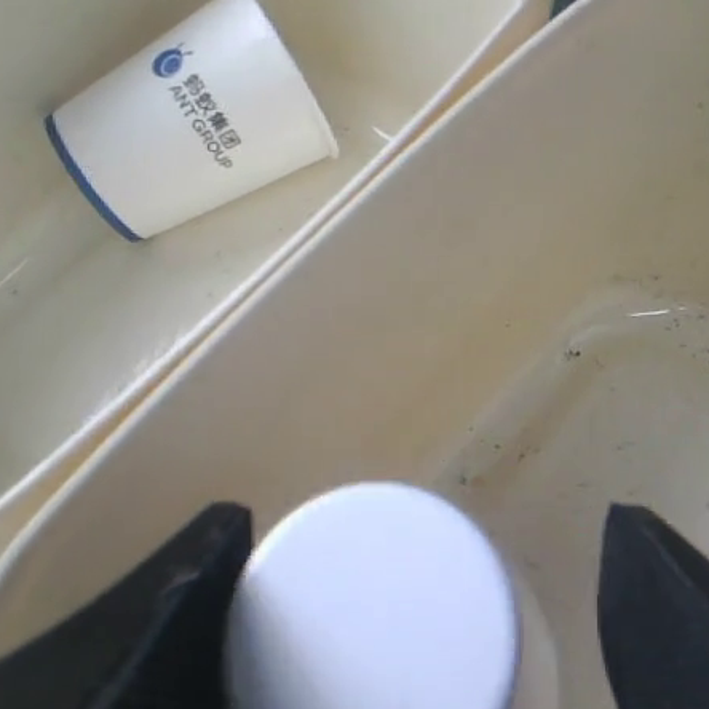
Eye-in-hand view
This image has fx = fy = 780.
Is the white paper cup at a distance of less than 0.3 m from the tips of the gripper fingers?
Yes
